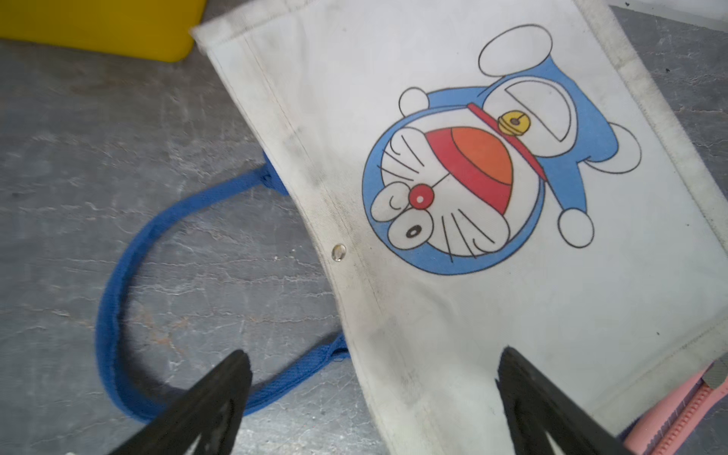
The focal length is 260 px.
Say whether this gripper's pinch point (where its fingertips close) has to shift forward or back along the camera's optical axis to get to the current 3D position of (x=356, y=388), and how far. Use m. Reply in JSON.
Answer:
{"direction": "forward", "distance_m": 0.101}

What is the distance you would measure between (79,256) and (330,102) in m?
0.235

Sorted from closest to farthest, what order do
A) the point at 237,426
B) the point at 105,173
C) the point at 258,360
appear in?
the point at 237,426, the point at 258,360, the point at 105,173

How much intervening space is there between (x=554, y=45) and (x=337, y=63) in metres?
0.200

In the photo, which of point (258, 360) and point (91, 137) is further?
point (91, 137)

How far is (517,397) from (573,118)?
232 mm

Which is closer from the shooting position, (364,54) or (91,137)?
(364,54)

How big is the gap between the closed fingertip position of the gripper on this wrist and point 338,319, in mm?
113

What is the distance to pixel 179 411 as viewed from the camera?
0.229ft

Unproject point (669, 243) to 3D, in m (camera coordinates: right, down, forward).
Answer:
(0.241, 0.017, 0.205)

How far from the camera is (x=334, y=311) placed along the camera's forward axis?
0.674 ft

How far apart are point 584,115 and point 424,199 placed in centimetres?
16.4

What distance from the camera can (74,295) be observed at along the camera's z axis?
0.666 feet

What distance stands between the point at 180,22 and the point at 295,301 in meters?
0.231

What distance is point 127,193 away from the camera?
22.1 cm

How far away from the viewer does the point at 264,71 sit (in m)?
0.209

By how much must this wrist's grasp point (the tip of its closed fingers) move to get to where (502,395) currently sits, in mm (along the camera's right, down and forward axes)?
(51, 12, 3)

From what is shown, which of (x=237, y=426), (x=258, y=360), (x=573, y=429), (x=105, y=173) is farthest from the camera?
(x=105, y=173)

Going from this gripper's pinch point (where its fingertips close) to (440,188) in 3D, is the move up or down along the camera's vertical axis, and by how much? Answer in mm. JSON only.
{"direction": "up", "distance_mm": 75}

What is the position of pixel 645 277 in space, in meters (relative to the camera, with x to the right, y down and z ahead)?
(0.216, 0.041, 0.200)

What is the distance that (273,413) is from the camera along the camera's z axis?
192mm

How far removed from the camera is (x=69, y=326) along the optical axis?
0.654 ft

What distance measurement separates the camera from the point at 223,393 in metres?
0.083

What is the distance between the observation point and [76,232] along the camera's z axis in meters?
0.212

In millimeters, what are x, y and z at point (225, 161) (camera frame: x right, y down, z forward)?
(-126, -50, 226)

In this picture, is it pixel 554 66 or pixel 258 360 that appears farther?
pixel 554 66

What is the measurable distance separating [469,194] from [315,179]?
4.76 inches
